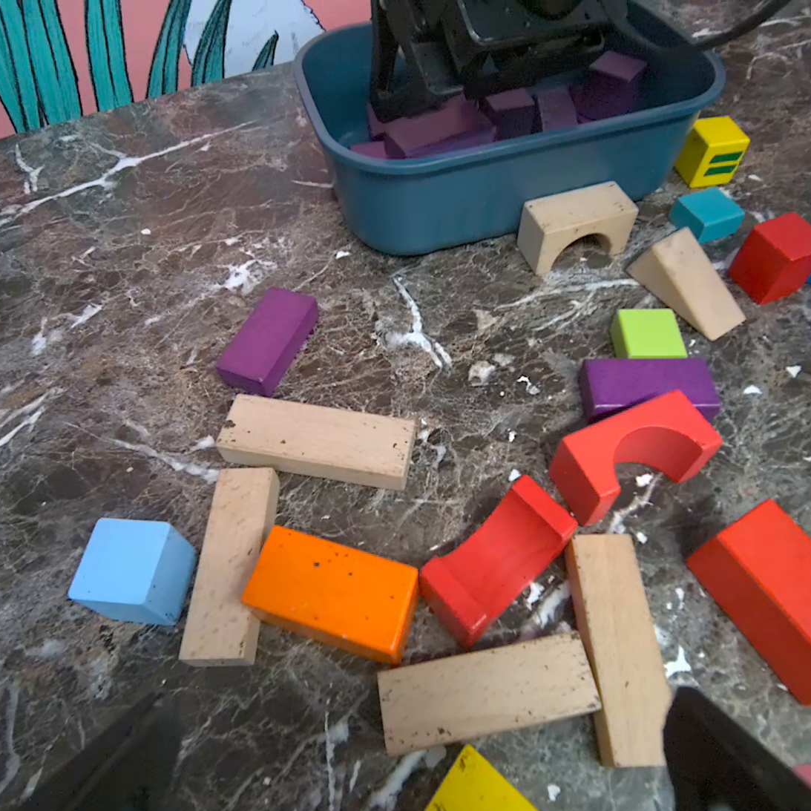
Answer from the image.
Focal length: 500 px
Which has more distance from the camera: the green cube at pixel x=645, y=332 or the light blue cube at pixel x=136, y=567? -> the green cube
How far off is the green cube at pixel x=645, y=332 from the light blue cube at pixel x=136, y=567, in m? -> 0.251 metres
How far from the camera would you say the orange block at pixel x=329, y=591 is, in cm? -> 17.9 centimetres
